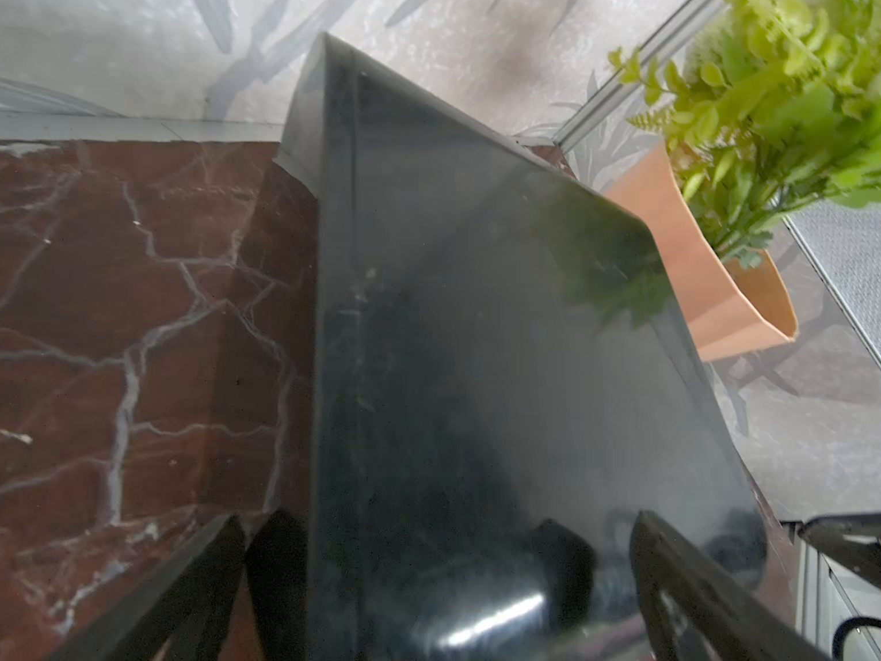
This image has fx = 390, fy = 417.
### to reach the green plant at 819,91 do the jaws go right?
Yes.

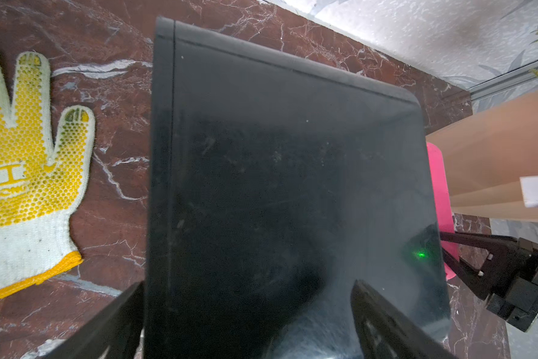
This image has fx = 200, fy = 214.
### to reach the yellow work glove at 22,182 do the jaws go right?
No.

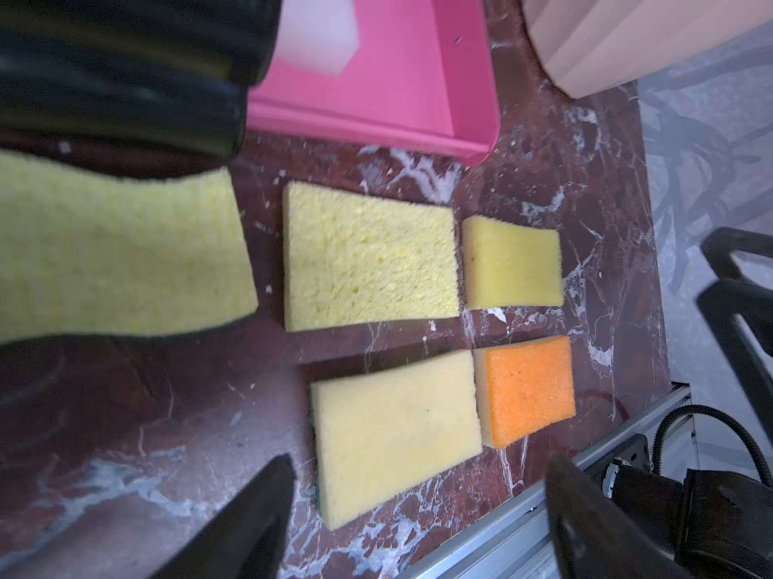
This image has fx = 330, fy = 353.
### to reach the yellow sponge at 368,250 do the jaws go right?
No.

